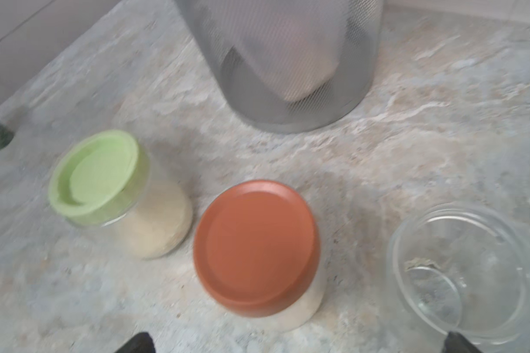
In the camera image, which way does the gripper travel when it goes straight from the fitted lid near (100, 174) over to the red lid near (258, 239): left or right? Right
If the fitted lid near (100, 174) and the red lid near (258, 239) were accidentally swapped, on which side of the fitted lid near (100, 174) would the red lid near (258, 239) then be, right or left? Left
